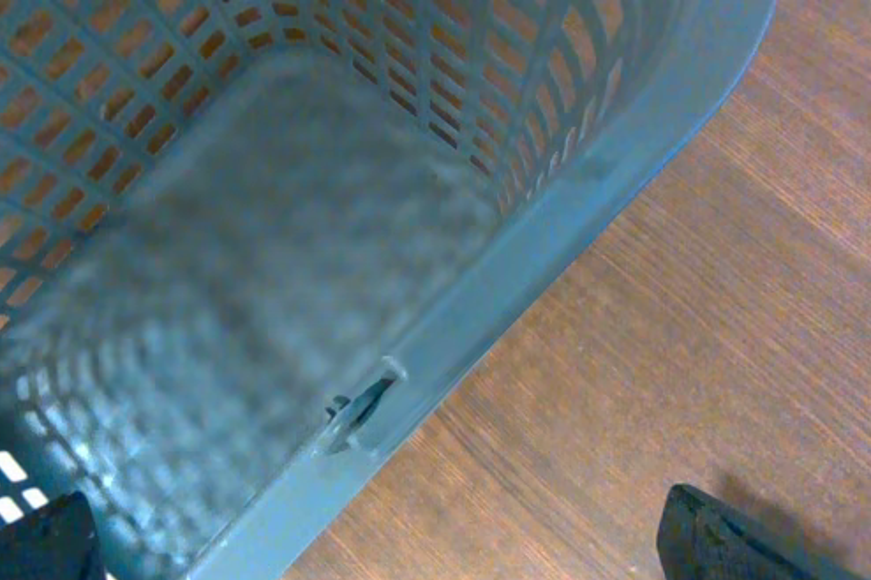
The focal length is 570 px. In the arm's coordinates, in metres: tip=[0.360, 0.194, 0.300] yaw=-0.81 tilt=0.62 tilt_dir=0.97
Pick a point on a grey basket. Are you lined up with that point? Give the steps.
Grey basket: at (11, 108)
Going straight down, the gripper lands at: (449, 434)
Error right in the picture ≈ -0.224 m
Error up in the picture ≈ 0.174 m
Picture right, in the arm's axes = (cos(yaw), sin(yaw)) = (cos(-0.81), sin(-0.81)) = (0.689, -0.724)
Picture up, in the arm's axes = (-sin(yaw), cos(yaw)) = (0.724, 0.689)
Move = error right × picture right + error up × picture up = -0.224 × (0.689, -0.724) + 0.174 × (0.724, 0.689) = (-0.028, 0.282) m
Target = tip + move = (0.360, 0.194) + (-0.028, 0.282) = (0.332, 0.476) m
Length of the move = √((-0.028)² + 0.282²) = 0.283 m
Lined up (within 0.02 m)? 0.283 ≥ 0.02, so no
